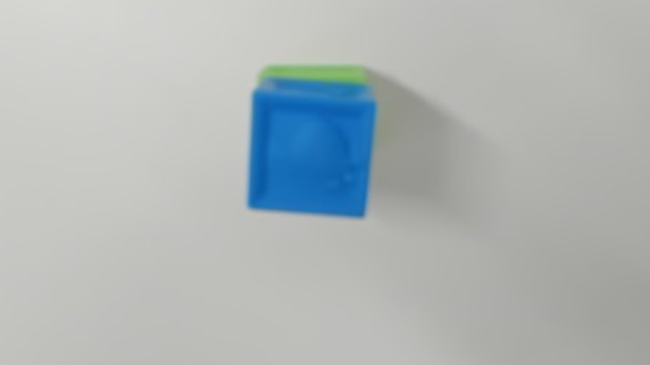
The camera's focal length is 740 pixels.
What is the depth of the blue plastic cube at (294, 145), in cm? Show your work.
True size ≈ 5.3 cm
Edge pixels: (251, 142), (371, 151)
Size in the image = sqrt((371 - 251)^2 + (151 - 142)^2) = 120 px
Depth = focal length * true size / size in the image = 740 * 5.3 / 120 = 32.7 cm
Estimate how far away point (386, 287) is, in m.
0.45
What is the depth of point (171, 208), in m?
0.44
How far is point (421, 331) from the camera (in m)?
0.46
